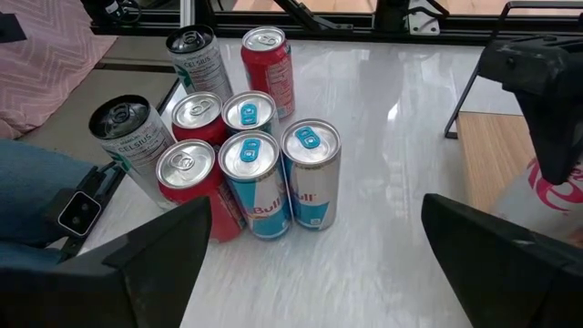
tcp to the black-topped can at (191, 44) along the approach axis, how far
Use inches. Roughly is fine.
10 in
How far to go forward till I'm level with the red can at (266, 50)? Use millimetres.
283 mm
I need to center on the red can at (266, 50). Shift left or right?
left
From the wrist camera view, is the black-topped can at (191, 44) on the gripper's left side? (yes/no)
yes
